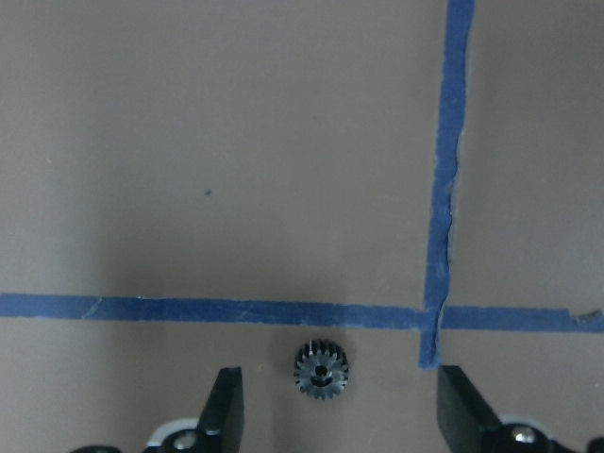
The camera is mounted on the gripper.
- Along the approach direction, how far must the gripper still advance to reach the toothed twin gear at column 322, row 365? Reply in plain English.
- Ignoring sideways offset, the toothed twin gear at column 322, row 365 is ahead of the fingertips along the tool axis by 15 mm.
